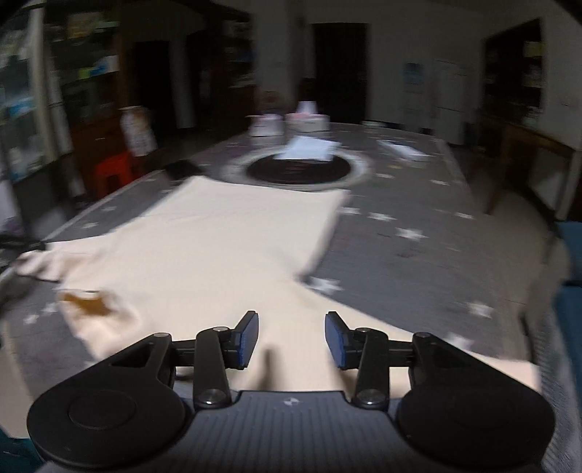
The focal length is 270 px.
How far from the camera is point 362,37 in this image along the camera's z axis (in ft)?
11.355

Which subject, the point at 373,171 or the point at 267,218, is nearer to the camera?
the point at 267,218

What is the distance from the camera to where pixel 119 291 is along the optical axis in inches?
9.21

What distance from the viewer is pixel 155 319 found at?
0.672 ft

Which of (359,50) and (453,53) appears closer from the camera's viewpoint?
(453,53)

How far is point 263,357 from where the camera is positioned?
0.184 m

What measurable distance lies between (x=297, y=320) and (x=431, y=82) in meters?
4.956

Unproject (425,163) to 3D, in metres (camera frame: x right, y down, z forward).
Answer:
(0.318, -0.208, 0.560)

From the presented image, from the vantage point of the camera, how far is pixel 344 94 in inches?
164.75

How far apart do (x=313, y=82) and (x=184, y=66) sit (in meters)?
2.388

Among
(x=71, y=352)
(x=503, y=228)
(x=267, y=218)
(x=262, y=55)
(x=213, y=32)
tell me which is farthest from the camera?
(x=262, y=55)

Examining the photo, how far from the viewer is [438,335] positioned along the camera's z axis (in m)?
0.192

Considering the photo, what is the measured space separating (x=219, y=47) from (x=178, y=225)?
3934mm

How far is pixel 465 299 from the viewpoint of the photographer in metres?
0.219

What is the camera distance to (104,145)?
1.719 m

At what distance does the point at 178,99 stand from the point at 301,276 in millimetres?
5305

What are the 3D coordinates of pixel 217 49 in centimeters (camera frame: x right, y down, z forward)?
(-104.0, -286.7, 293.8)

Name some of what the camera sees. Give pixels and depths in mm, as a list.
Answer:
- table [418, 203]: 388 mm
- cream shirt [226, 233]: 319 mm
